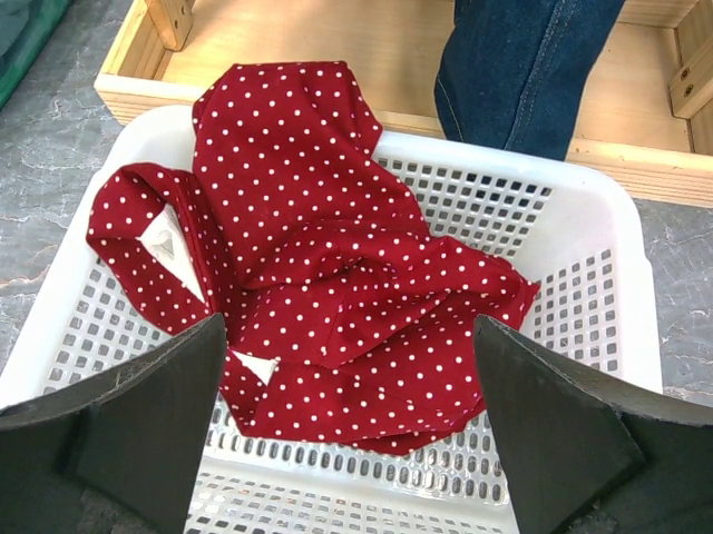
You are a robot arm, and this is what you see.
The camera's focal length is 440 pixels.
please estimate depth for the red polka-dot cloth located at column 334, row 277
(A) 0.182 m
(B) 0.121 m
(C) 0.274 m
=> C
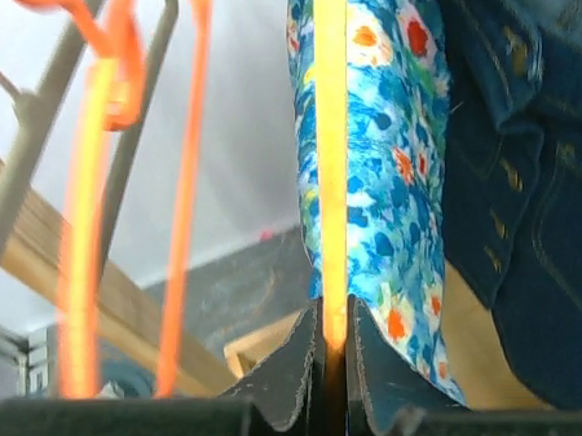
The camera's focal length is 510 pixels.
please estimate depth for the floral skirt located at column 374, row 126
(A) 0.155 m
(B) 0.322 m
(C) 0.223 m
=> C
